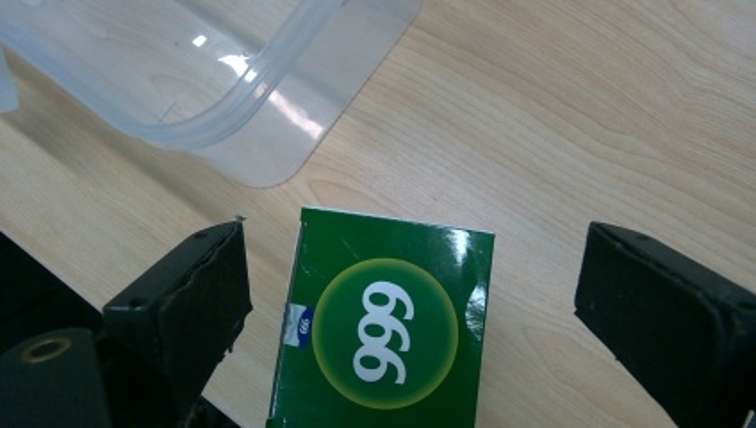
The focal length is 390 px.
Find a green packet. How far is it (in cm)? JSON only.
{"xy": [382, 350], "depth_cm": 14.0}
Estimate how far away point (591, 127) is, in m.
0.230
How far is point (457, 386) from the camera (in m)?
0.138
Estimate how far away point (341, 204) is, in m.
0.229
